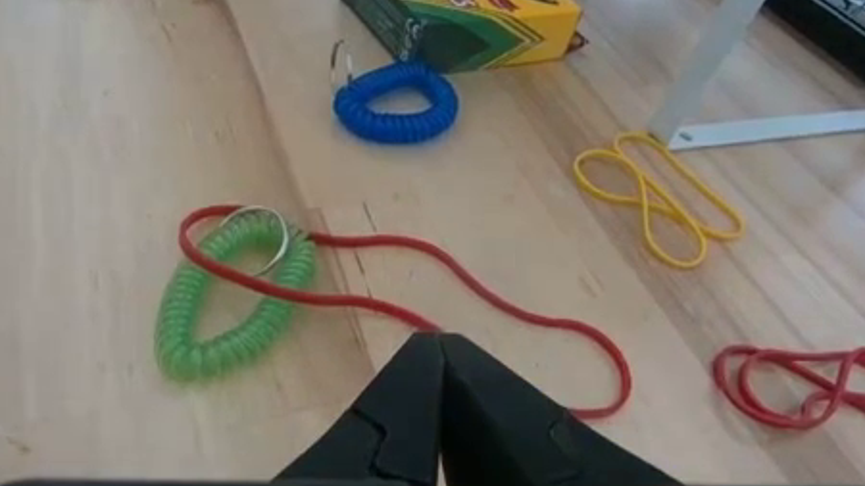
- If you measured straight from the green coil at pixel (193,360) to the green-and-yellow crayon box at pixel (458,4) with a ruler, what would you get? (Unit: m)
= 0.201
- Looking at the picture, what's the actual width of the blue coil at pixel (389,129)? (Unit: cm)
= 5.3
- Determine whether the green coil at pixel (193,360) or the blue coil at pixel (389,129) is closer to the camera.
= green coil
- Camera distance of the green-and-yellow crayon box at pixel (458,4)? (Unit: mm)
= 282
